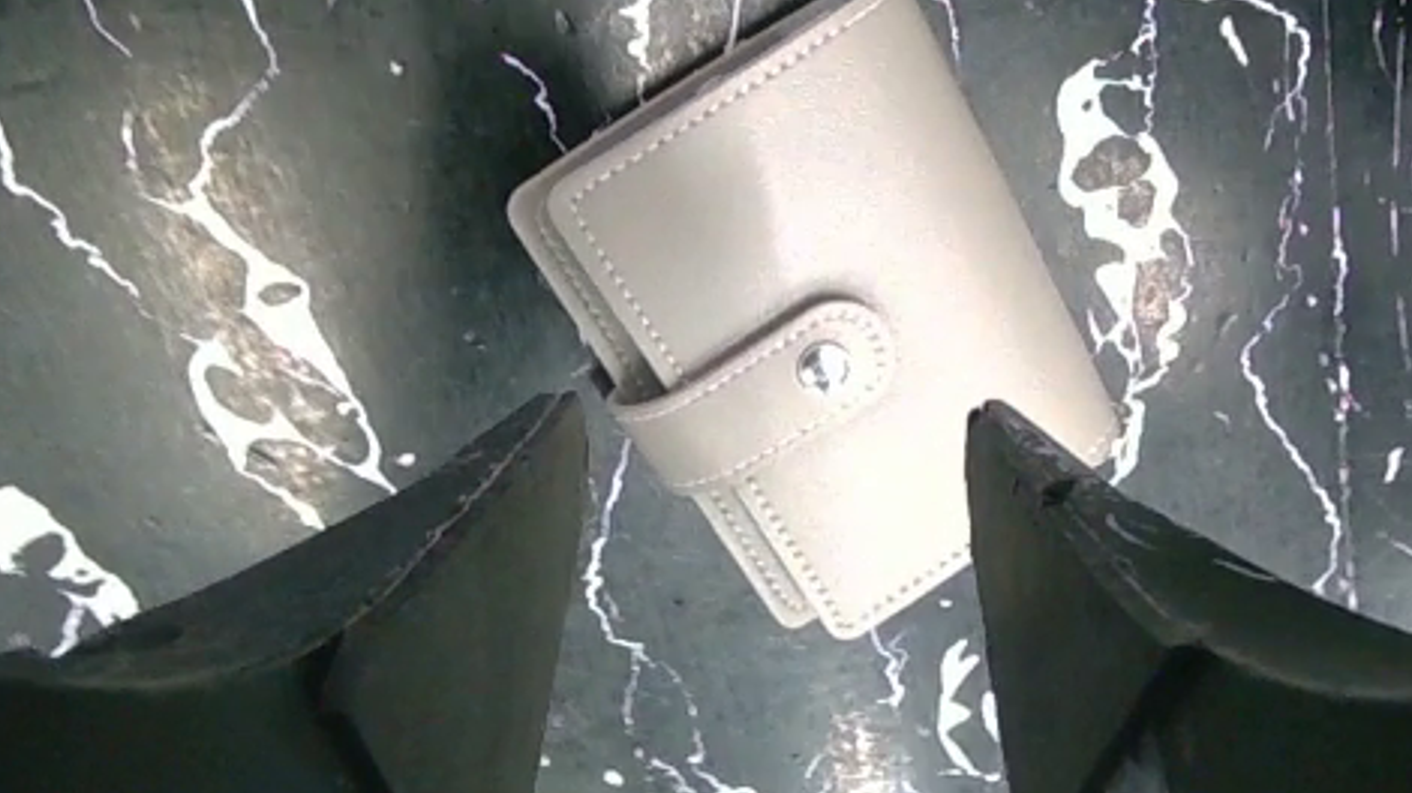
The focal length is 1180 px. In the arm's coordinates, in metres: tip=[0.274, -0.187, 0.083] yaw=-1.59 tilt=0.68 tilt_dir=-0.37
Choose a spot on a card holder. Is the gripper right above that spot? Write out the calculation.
Card holder: pixel (791, 259)
Spot straight below the gripper: (686, 313)
Gap right in the image: about 0.019 m
Gap up in the image: about 0.008 m
Image right, in the arm's axes = (cos(yaw), sin(yaw)) = (cos(-1.59), sin(-1.59)) = (-0.019, -1.000)
Image up, in the arm's axes = (-sin(yaw), cos(yaw)) = (1.000, -0.019)
Move = gap right * image right + gap up * image up = 0.019 * (-0.019, -1.000) + 0.008 * (1.000, -0.019) = (0.008, -0.019) m
Goal = tip + move = (0.274, -0.187) + (0.008, -0.019) = (0.282, -0.206) m
Distance to move = sqrt(0.008^2 + (-0.019)^2) = 0.021 m
Lined up (within 0.02 m)? 0.021 >= 0.02, so no
